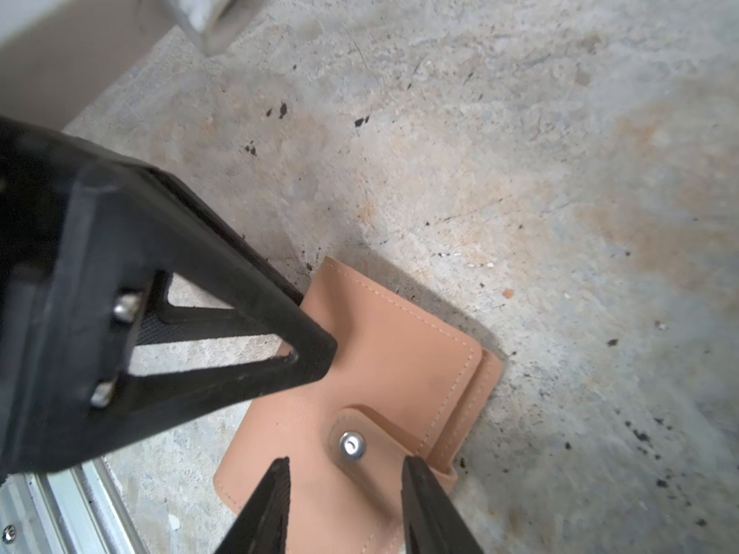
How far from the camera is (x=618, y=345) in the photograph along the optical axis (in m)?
0.11

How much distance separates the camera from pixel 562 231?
12.4 cm

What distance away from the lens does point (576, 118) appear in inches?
5.09

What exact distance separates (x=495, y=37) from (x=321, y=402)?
0.16 meters

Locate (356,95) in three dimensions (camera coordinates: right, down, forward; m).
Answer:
(-0.008, -0.084, 0.159)

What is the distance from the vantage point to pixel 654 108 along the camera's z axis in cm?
12.3

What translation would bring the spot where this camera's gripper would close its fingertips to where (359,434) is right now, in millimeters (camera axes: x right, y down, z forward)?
(3, -2, 18)

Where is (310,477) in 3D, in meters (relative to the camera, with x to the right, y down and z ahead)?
(-0.024, 0.074, 0.118)

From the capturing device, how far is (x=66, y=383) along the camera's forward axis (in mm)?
57

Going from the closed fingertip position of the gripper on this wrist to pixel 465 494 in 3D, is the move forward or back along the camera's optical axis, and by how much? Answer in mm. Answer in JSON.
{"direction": "forward", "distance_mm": 26}

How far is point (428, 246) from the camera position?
0.449 feet

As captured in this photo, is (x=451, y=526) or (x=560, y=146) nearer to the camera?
(x=451, y=526)

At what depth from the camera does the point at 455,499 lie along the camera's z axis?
119 mm

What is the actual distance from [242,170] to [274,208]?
0.108ft

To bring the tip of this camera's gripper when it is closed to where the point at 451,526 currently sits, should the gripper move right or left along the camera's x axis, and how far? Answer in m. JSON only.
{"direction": "right", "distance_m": 0.024}

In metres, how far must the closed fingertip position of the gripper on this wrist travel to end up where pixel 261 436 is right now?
0.05

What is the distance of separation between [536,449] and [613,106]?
0.12m

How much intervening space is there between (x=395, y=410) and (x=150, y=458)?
0.486 ft

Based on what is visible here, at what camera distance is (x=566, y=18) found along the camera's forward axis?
13.7 cm

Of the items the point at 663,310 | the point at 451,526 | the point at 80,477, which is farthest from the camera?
the point at 80,477

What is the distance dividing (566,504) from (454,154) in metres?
0.13

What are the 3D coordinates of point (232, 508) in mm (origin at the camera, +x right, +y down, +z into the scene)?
(-58, 90, 122)

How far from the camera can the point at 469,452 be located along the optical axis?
0.12 m

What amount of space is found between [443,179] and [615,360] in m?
0.09

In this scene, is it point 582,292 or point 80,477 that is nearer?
point 582,292

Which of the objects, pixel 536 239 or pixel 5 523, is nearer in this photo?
pixel 536 239

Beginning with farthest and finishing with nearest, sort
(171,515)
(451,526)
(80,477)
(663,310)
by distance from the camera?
(80,477)
(171,515)
(663,310)
(451,526)
